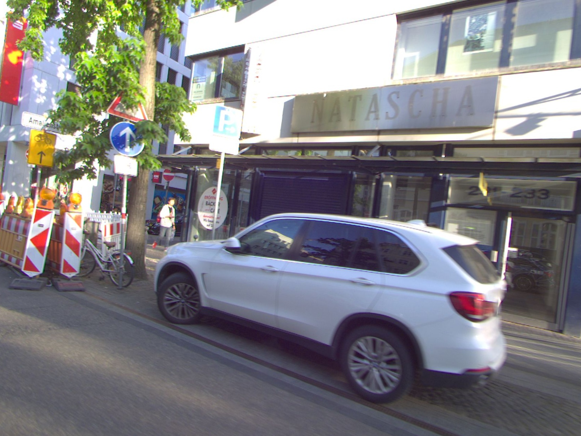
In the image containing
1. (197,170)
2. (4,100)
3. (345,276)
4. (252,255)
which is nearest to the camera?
(345,276)

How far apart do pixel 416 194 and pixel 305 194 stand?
13.1ft

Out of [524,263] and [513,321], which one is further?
[524,263]

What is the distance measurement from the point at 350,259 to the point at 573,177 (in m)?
5.37

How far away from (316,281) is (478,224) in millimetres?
5607

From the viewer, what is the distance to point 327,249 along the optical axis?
4021 mm

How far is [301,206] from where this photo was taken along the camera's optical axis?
1044 centimetres

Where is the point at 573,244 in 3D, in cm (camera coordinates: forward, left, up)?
(686, -549, -49)

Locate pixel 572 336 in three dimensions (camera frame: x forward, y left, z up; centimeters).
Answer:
(668, -536, -217)

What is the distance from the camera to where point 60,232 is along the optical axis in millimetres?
6561

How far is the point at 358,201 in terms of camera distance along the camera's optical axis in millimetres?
12680

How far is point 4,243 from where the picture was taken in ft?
24.1

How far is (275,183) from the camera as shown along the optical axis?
36.1 feet

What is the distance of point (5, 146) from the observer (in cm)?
2214

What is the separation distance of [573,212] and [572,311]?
72.7 inches

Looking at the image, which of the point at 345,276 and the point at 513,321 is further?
the point at 513,321

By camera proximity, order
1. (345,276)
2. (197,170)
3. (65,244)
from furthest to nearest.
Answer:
(197,170), (65,244), (345,276)

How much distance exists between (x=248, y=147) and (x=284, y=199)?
2054 mm

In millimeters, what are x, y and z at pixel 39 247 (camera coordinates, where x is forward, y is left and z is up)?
(6050, 4197, -485)

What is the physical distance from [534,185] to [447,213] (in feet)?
7.84

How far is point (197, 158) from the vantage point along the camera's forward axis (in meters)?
10.7

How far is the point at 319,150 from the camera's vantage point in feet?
34.0

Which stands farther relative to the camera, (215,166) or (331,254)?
(215,166)
